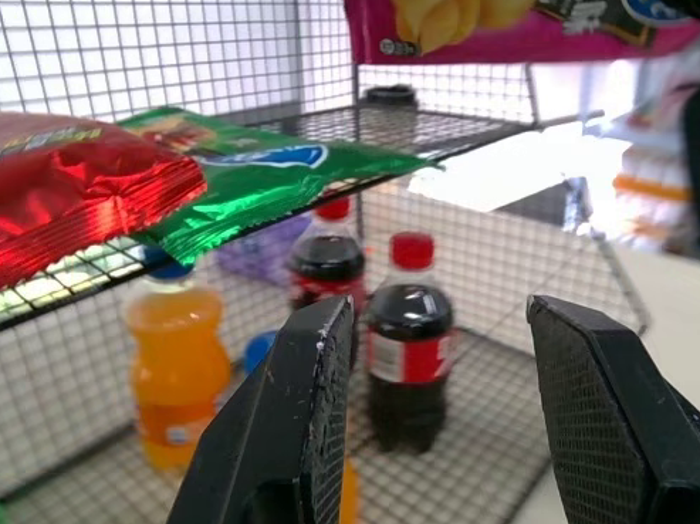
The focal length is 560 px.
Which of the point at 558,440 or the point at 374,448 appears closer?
the point at 558,440

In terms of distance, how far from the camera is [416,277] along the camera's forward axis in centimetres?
36.0

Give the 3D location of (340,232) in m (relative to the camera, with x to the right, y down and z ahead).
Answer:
(-0.007, -0.022, 0.415)

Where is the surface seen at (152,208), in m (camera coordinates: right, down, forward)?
(-0.056, -0.015, 0.165)

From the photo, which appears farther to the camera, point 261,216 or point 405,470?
point 405,470

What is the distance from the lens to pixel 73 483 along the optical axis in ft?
1.209

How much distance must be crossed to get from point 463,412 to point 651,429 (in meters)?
0.375

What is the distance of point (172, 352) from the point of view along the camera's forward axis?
0.331 m

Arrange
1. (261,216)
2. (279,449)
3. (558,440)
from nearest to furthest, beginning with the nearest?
(279,449)
(558,440)
(261,216)

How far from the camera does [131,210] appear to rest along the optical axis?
0.527 feet

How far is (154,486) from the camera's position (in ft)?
1.193

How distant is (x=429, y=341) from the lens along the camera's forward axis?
35.2 centimetres

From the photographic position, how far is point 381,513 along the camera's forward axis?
1.114 feet

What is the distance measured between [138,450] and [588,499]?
380mm

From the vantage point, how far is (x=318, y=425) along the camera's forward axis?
0.226ft

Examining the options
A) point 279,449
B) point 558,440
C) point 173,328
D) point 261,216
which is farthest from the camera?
point 173,328

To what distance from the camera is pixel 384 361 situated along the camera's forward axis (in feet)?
1.181

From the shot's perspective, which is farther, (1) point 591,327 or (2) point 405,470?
(2) point 405,470

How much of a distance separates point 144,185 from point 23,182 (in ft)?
0.099

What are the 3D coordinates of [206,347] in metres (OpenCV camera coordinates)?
(-0.086, 0.051, 0.342)

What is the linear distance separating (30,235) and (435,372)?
0.265 m

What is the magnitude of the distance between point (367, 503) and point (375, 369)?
8.3cm

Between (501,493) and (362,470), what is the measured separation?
3.63 inches
